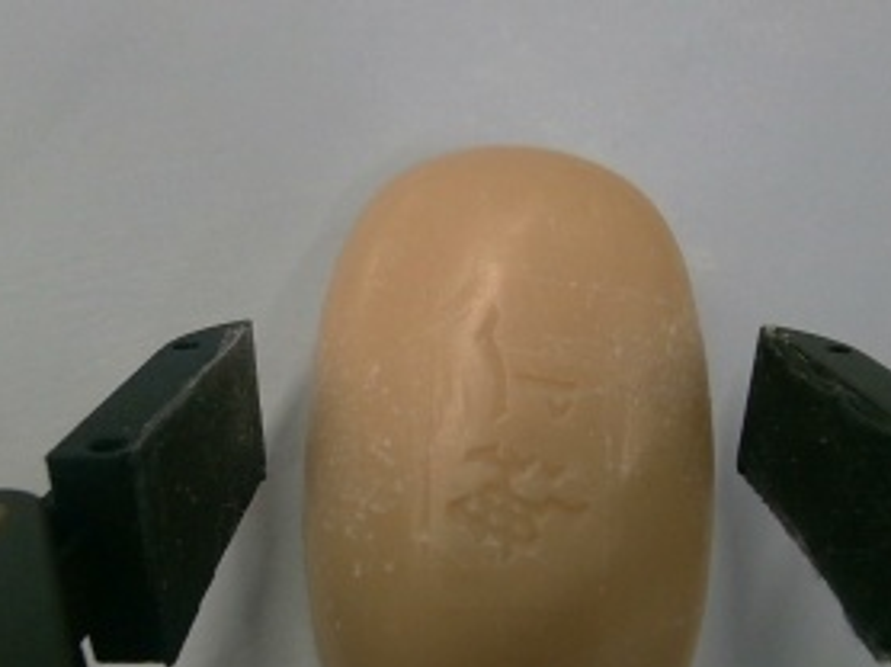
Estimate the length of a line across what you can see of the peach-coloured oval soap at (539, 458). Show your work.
Physical span: about 5.2 cm
Opposite edges: (306, 458), (709, 458)
Span in pixels = 709 - 306 = 403 px
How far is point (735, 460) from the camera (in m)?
0.121
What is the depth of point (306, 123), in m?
0.130
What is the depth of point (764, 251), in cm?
12.9
